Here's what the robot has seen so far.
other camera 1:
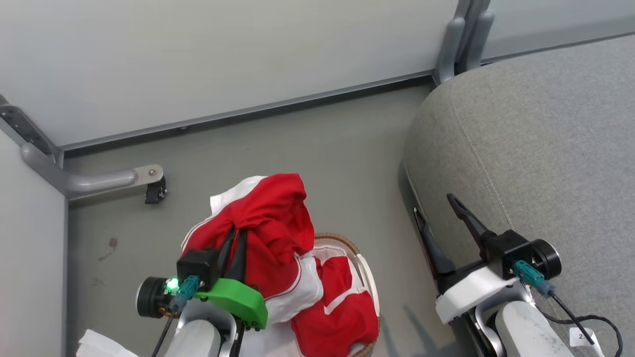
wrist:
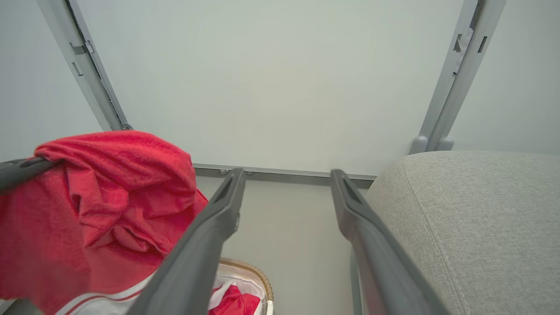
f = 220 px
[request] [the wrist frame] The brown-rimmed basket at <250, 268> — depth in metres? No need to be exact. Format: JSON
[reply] {"answer_m": 0.40}
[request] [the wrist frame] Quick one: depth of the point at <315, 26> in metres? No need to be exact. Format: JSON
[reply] {"answer_m": 0.50}
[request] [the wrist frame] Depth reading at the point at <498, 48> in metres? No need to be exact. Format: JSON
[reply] {"answer_m": 0.47}
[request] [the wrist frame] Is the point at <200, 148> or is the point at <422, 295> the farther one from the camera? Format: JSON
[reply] {"answer": "point at <200, 148>"}
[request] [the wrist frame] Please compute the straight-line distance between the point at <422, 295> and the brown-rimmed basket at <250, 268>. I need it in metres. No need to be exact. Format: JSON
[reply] {"answer_m": 0.40}
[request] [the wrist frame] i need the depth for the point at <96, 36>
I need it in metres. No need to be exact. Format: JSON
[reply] {"answer_m": 0.59}
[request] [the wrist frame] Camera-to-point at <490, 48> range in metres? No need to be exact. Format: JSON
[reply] {"answer_m": 0.47}
